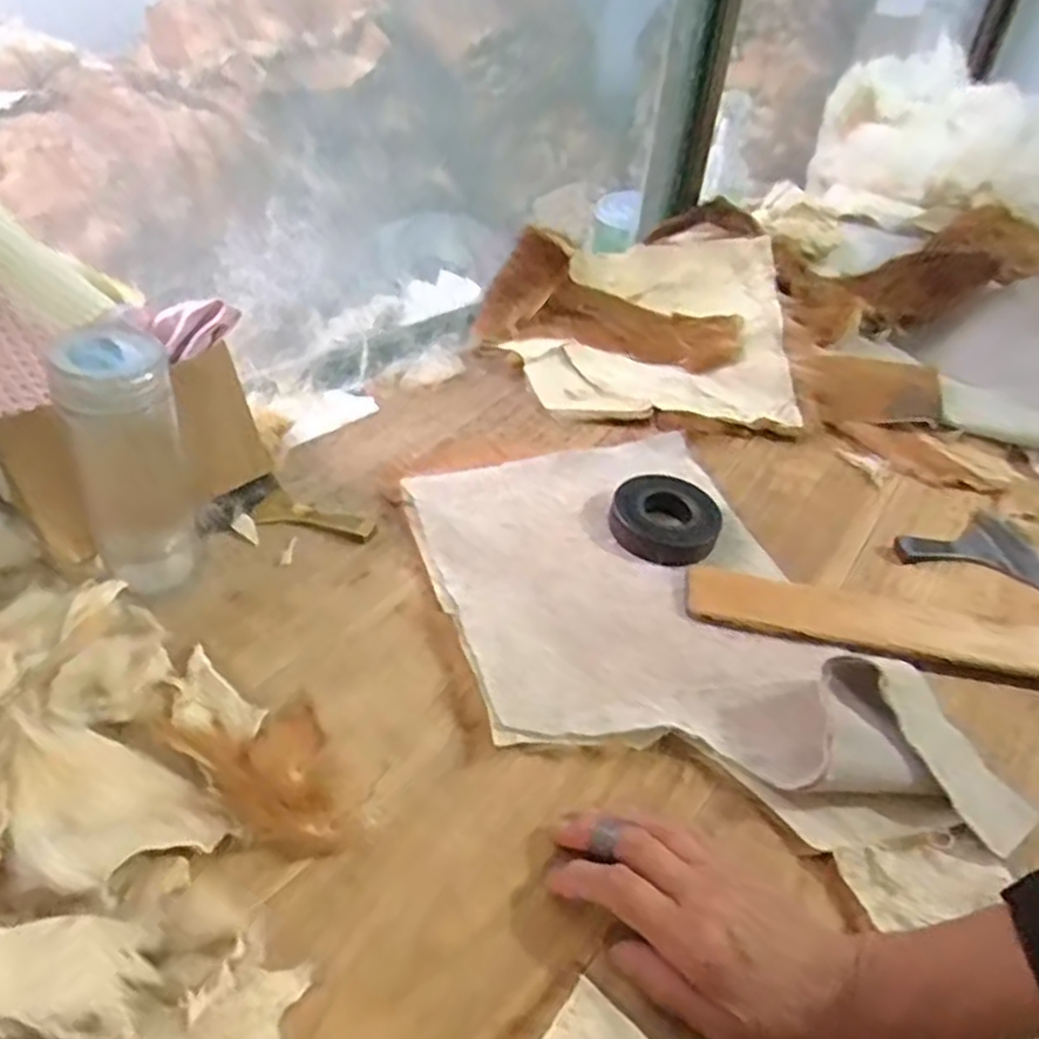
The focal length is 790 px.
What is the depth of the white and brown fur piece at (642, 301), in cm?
85.3
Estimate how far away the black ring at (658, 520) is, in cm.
64.5
